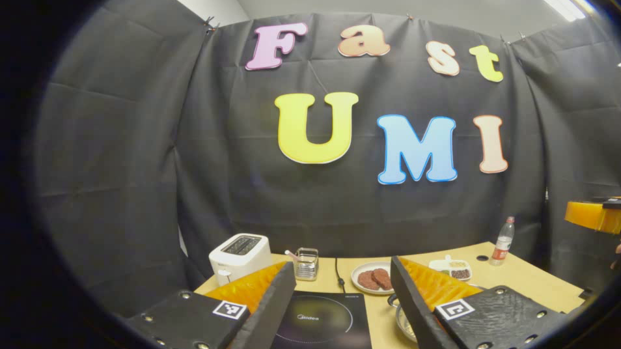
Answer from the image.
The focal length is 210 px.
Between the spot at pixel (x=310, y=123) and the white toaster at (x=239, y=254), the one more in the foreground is the white toaster at (x=239, y=254).
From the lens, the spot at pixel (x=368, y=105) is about 0.858 m away.
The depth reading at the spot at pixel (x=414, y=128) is 0.842 m.
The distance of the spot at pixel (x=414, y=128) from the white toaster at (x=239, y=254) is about 0.917 m.
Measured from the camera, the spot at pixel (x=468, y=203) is 0.835 m away.
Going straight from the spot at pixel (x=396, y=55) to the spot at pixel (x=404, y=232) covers 1.006 m.
